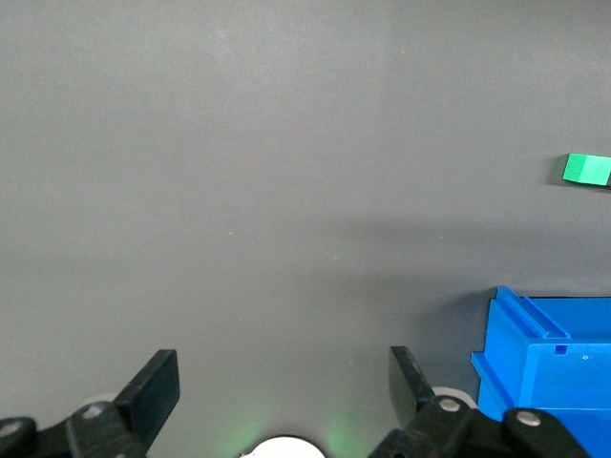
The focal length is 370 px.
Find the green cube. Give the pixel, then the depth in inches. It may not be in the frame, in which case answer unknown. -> (586, 169), 18.2 in
